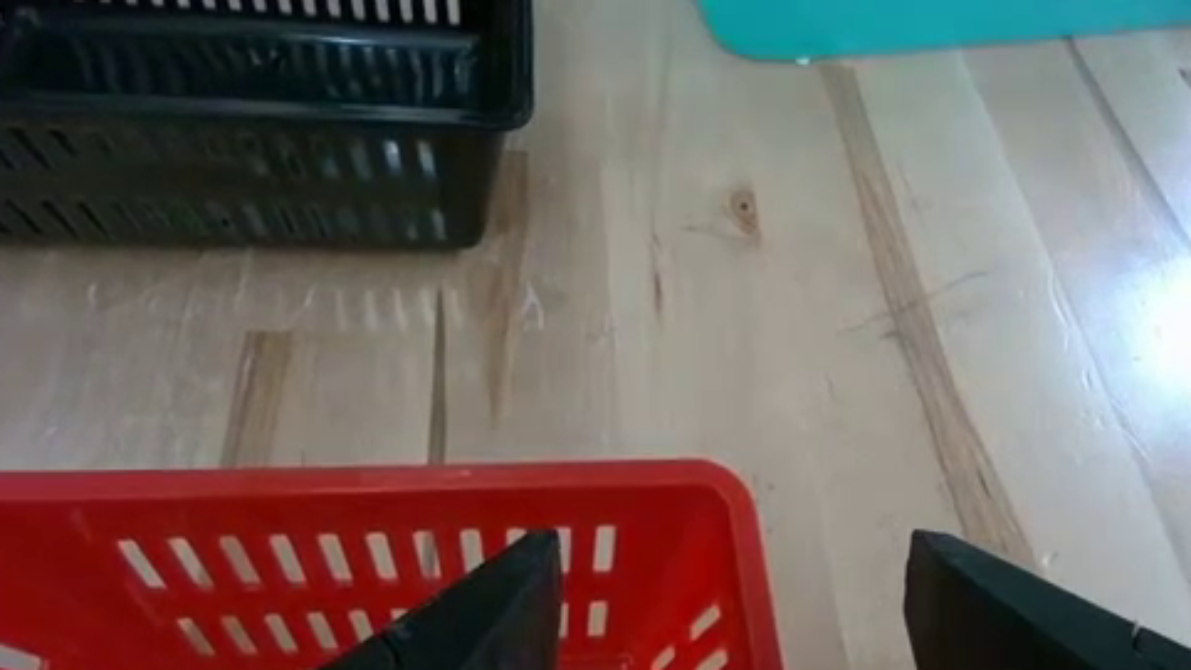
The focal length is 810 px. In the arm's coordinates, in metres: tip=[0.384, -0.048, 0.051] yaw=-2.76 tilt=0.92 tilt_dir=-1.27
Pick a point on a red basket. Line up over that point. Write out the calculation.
Red basket: at (332, 589)
Where the gripper would land: (739, 591)
Gap right in the picture ≈ -0.064 m
Gap up in the picture ≈ 0.006 m
Picture right, in the arm's axes = (cos(yaw), sin(yaw)) = (cos(-2.76), sin(-2.76)) = (-0.928, -0.372)
Picture up, in the arm's axes = (-sin(yaw), cos(yaw)) = (0.372, -0.928)
Move = gap right × picture right + gap up × picture up = -0.064 × (-0.928, -0.372) + 0.006 × (0.372, -0.928) = (0.062, 0.018) m
Goal = tip + move = (0.384, -0.048) + (0.062, 0.018) = (0.446, -0.030) m
Distance to move = √(0.062² + 0.018²) = 0.065 m
Lined up before the move (within 0.02 m)? 0.065 ≥ 0.02, so no
